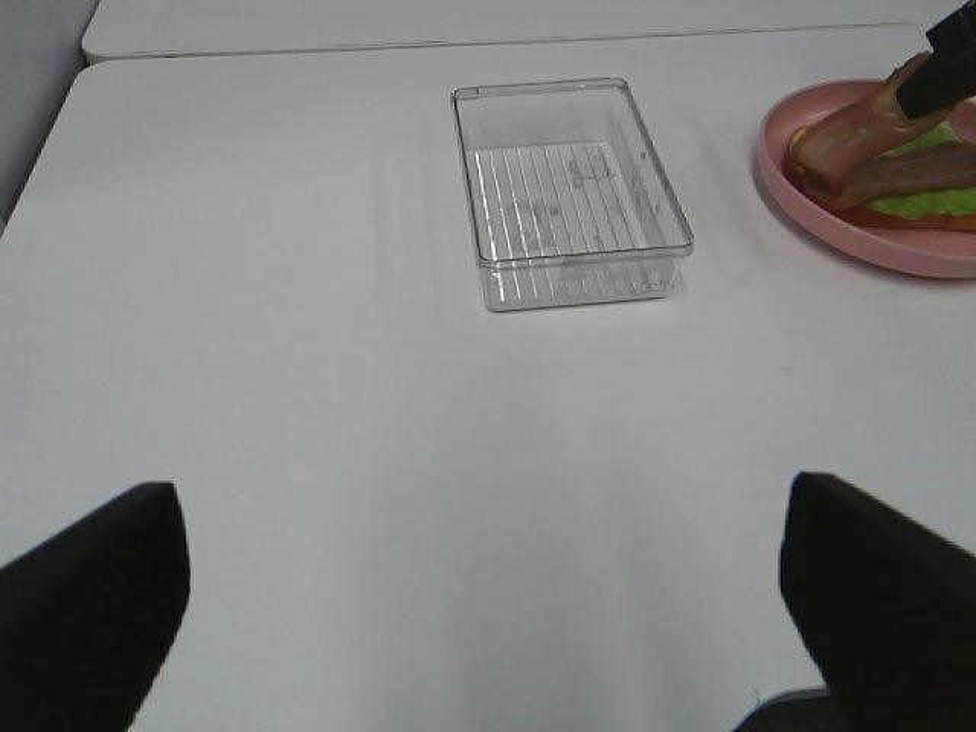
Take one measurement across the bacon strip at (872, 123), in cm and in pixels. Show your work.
Physical size ≈ 3.8 cm
Edge pixels: (857, 100), (889, 148)
Size in pixels = √((889 - 857)² + (148 - 100)²) = 58 px
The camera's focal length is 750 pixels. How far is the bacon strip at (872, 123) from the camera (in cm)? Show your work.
Depth = focal length · physical size / size in pixels = 750 · 3.8 / 58 = 49.1 cm
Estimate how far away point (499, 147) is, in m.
0.596
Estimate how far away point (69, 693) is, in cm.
8.9
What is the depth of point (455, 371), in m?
0.452
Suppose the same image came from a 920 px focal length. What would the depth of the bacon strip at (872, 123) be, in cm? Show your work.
Depth = focal length · physical size / size in pixels = 920 · 3.8 / 58 = 60.3 cm
